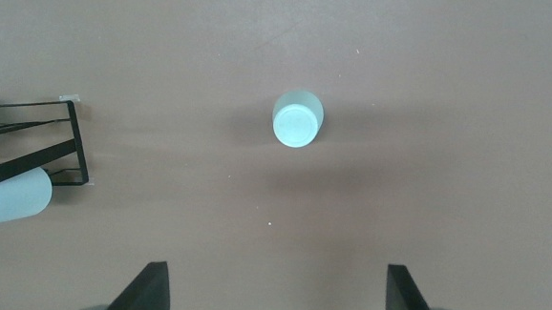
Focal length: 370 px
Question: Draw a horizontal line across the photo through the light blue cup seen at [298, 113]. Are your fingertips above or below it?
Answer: Below.

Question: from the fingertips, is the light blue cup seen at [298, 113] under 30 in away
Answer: Yes.

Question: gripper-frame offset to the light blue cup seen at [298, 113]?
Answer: Right by 0.2 in, up by 2.2 in, forward by 12.0 in.

